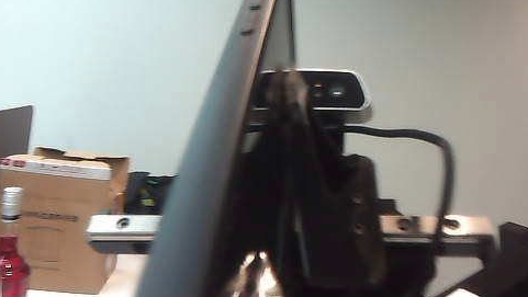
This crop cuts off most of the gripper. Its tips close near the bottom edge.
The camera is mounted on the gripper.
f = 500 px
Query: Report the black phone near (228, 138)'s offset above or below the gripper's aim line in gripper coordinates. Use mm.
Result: 25 up
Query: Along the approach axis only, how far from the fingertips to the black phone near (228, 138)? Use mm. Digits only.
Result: 12
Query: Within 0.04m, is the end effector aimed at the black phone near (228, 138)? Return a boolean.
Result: true
